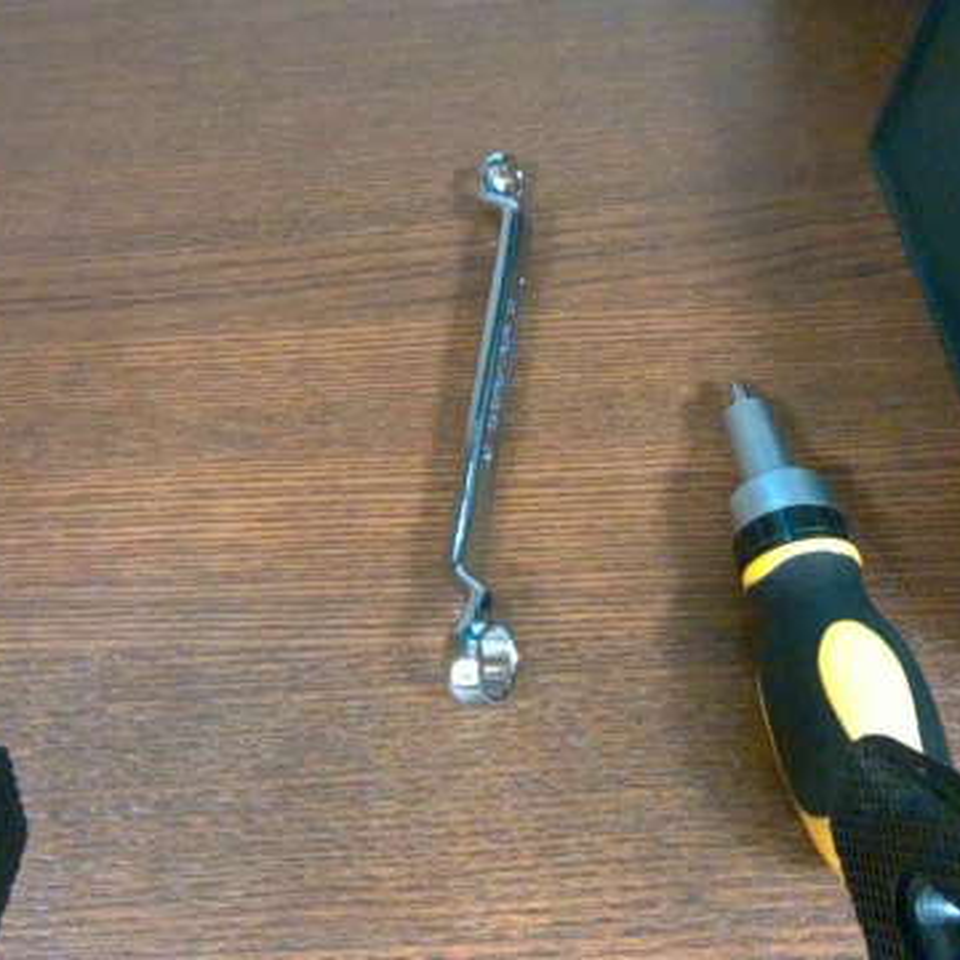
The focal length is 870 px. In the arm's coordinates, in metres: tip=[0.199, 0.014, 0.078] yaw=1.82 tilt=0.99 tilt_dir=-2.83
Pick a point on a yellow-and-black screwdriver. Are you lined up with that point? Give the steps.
Yellow-and-black screwdriver: at (844, 692)
Where the gripper would land if it went straight down: (465, 880)
Error right in the picture ~ 0.071 m
Error up in the picture ~ 0.028 m
Picture right, in the arm's axes = (cos(yaw), sin(yaw)) = (cos(1.82), sin(1.82)) = (-0.247, 0.969)
Picture up, in the arm's axes = (-sin(yaw), cos(yaw)) = (-0.969, -0.247)
Move = error right * picture right + error up * picture up = 0.071 * (-0.247, 0.969) + 0.028 * (-0.969, -0.247) = (-0.045, 0.062) m
Goal = tip + move = (0.199, 0.014) + (-0.045, 0.062) = (0.154, 0.076) m
Distance to move = sqrt((-0.045)**2 + 0.062**2) = 0.077 m
Lined up (within 0.02 m)? 0.077 >= 0.02, so no
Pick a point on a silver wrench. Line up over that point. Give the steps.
Silver wrench: at (481, 662)
Where the gripper would land if it went straight down: (465, 880)
Error right in the picture ~ 0.004 m
Error up in the picture ~ 0.044 m
Picture right, in the arm's axes = (cos(yaw), sin(yaw)) = (cos(1.82), sin(1.82)) = (-0.247, 0.969)
Picture up, in the arm's axes = (-sin(yaw), cos(yaw)) = (-0.969, -0.247)
Move = error right * picture right + error up * picture up = 0.004 * (-0.247, 0.969) + 0.044 * (-0.969, -0.247) = (-0.044, -0.007) m
Goal = tip + move = (0.199, 0.014) + (-0.044, -0.007) = (0.155, 0.007) m
Distance to move = sqrt((-0.044)**2 + (-0.007)**2) = 0.045 m
Lined up to begin with (within 0.02 m)? 0.045 >= 0.02, so no
